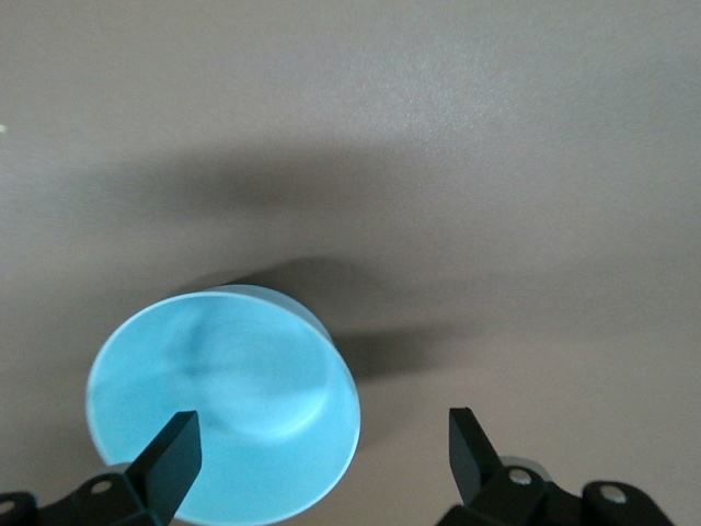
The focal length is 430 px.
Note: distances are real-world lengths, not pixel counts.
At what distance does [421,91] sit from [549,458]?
0.214 meters

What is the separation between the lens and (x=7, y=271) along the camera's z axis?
215 mm

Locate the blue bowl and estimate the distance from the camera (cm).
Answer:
[225,400], 23.4 cm

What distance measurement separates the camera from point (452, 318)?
0.723 ft

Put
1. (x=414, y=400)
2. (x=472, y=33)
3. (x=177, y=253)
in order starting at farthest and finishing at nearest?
(x=414, y=400) > (x=177, y=253) > (x=472, y=33)

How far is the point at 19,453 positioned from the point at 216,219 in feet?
0.614

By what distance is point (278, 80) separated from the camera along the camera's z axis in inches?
7.49

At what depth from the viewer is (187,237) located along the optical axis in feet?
0.687

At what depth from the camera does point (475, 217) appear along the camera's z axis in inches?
8.12

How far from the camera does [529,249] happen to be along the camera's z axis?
210 millimetres

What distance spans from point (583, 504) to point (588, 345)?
0.473 ft

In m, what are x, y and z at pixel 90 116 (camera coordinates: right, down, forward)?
(-0.122, -0.069, 0.195)

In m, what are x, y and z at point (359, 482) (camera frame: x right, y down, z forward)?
(0.004, 0.129, 0.249)

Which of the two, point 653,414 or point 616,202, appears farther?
point 653,414

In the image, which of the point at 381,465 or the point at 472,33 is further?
the point at 381,465

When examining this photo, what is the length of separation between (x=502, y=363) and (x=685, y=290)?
0.325 ft

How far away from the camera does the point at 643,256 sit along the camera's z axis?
211 mm

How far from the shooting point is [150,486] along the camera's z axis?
11.4 cm
